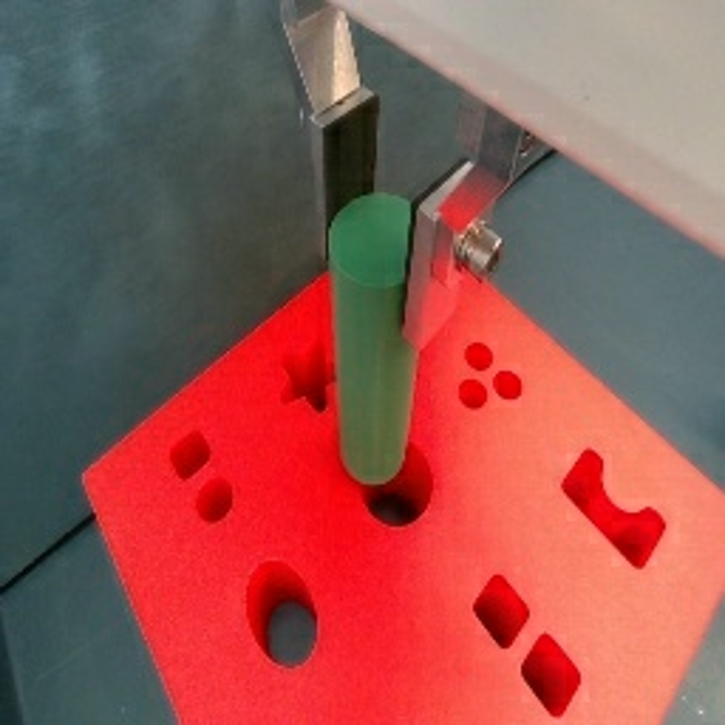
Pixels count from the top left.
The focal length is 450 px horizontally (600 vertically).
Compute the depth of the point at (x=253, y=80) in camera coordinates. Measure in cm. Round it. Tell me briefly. The camera is 29cm from the point at (x=253, y=80).
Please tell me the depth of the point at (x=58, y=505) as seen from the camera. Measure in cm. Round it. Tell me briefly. Approximately 25cm.
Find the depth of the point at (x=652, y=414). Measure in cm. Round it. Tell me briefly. Looks like 29cm.
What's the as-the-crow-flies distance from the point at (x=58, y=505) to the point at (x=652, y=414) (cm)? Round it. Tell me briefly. Somewhere around 37cm.
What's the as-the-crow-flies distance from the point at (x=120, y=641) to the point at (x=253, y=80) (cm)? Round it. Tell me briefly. approx 26cm
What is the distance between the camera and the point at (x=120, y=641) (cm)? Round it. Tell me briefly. Around 23cm.
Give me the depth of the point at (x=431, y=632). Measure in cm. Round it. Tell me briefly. Roughly 18cm from the viewpoint.
